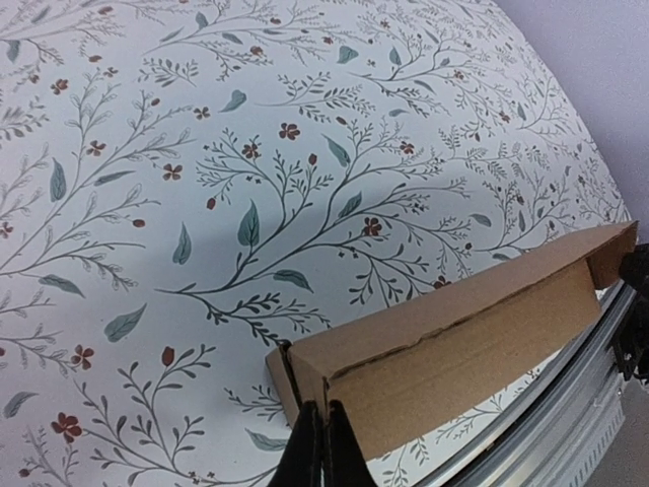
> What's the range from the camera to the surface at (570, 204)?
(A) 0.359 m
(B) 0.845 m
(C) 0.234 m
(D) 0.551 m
A
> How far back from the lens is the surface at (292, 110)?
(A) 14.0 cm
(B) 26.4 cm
B
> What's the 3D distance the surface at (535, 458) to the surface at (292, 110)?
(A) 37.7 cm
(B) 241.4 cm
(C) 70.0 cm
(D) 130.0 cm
A
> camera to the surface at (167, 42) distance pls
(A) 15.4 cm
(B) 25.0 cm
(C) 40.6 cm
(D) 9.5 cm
B
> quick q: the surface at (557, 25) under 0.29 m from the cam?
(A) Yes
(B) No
B
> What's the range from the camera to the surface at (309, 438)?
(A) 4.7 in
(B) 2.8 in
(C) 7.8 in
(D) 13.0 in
B
